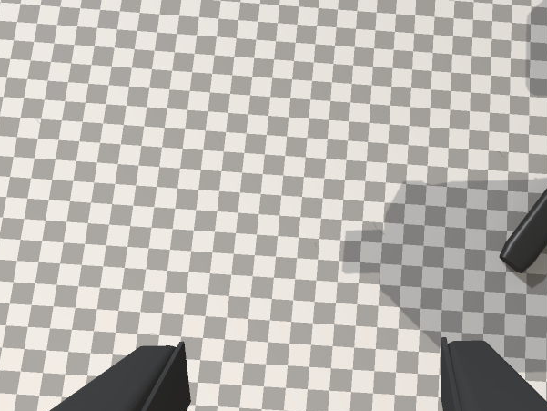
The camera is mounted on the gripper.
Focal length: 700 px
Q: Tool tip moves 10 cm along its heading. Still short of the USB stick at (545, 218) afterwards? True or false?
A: true
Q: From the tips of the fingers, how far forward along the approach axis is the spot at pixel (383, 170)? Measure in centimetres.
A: 20.2 cm
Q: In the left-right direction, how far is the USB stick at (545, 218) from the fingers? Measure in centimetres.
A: 8.0 cm right
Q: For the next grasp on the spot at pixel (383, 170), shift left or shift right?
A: right
